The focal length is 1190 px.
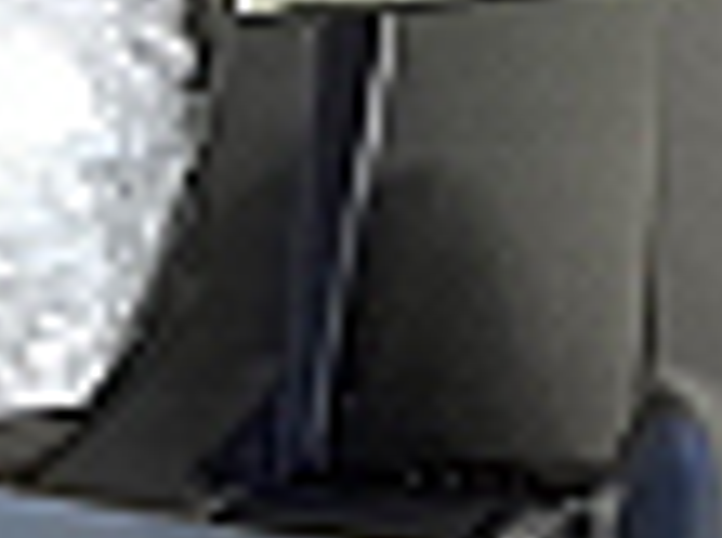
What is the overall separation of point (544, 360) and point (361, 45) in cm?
20.5

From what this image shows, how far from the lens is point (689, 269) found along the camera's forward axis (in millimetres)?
465

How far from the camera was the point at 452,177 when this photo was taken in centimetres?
59.5

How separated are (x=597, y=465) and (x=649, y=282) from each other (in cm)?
8.3

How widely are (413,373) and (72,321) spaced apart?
0.716ft

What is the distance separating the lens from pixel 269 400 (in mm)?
592

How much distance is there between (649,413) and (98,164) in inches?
8.59

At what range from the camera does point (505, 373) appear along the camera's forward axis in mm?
544

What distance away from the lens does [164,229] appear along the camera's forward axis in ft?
1.35

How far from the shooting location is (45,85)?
1.292 feet

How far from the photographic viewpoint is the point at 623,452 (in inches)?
17.39

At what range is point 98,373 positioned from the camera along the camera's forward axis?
40.0 centimetres

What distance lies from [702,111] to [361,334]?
0.21 metres

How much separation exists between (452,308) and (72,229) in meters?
0.23

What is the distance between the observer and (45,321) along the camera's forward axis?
0.39 m

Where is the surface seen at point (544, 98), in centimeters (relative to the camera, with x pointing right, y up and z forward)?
(8.9, 8.3, 57.4)

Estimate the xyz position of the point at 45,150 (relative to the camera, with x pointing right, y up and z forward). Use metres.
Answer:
(-0.092, 0.036, 0.391)

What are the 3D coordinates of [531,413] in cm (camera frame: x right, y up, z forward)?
(7.6, -6.5, 52.9)

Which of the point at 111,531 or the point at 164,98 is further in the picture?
the point at 164,98
